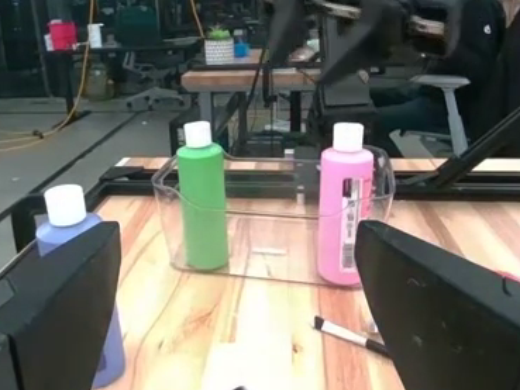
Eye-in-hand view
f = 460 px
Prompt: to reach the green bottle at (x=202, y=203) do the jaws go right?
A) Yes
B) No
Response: B

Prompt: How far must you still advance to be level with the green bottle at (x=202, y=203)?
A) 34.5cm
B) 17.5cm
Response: A

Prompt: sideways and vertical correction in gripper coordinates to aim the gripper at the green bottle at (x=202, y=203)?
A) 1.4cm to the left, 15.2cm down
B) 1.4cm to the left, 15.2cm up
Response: A

